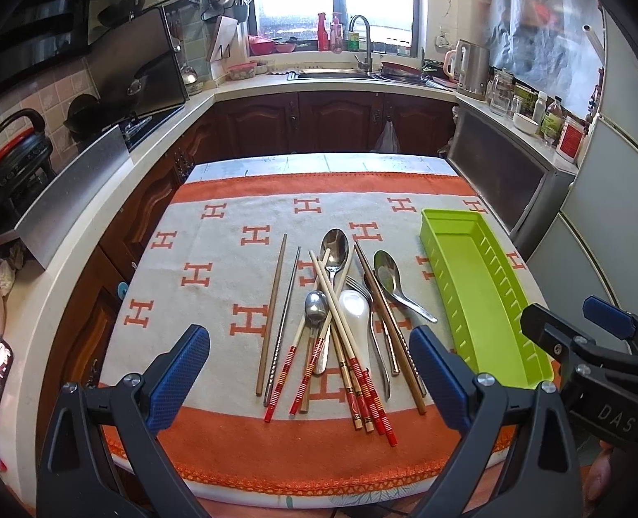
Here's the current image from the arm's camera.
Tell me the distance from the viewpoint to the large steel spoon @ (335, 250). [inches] 13.9 in
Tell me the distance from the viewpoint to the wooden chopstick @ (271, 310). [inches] 12.0 in
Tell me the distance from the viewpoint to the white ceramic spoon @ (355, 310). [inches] 11.3 in
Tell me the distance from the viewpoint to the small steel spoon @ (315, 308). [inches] 11.6 in
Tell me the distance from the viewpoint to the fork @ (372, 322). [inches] 11.5 in
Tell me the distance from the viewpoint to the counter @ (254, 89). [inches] 32.5 in
